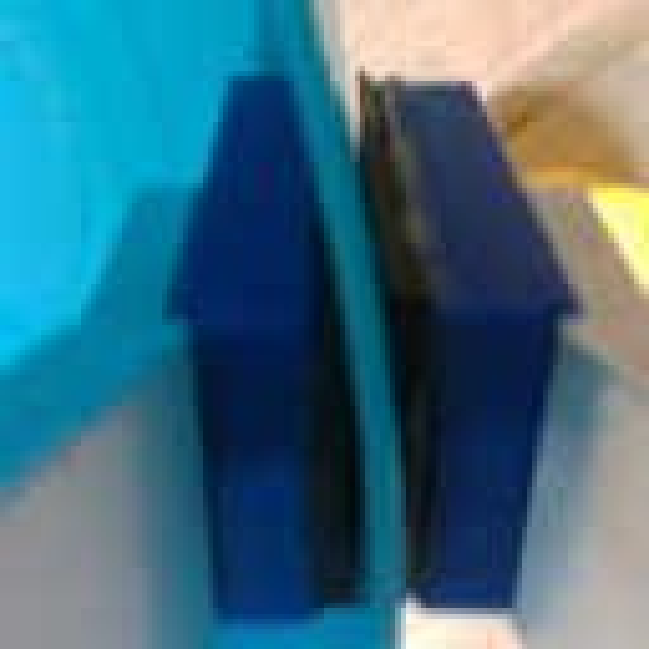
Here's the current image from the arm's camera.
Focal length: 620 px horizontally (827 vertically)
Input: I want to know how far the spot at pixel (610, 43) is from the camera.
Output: 225 millimeters
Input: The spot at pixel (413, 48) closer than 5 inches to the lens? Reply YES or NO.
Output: NO
